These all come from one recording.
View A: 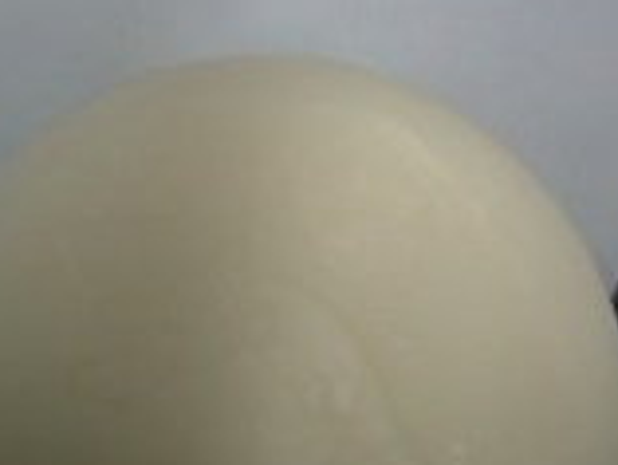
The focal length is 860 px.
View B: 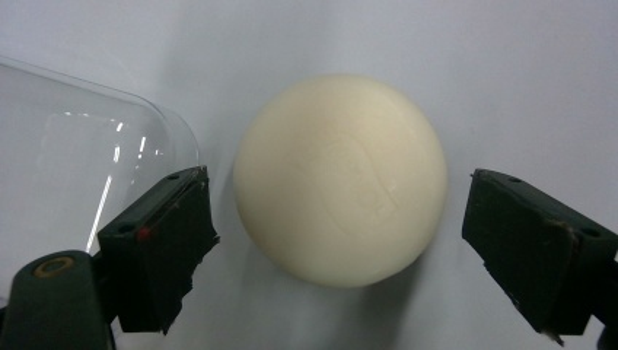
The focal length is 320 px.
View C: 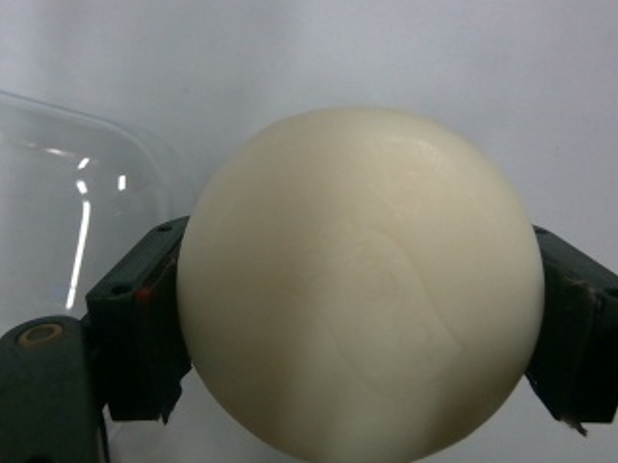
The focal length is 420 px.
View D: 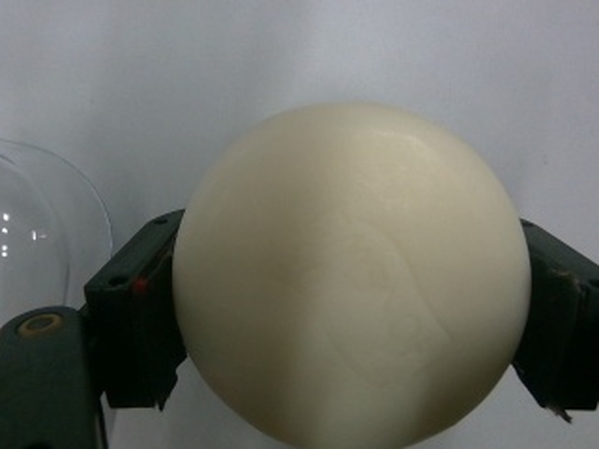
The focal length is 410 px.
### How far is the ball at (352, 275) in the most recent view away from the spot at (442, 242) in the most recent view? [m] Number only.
0.015

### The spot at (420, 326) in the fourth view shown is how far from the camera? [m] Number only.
0.062

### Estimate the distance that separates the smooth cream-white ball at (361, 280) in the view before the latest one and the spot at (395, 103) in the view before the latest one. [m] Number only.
0.077

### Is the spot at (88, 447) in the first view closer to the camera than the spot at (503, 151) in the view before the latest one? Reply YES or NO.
YES.

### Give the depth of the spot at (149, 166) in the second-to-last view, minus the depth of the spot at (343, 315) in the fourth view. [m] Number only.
0.065

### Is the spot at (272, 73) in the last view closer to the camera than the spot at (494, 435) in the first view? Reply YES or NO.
NO.

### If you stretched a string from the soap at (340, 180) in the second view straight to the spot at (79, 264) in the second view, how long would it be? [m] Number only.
0.063

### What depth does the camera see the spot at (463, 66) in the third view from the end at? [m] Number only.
0.125

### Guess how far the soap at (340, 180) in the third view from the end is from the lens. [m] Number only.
0.090

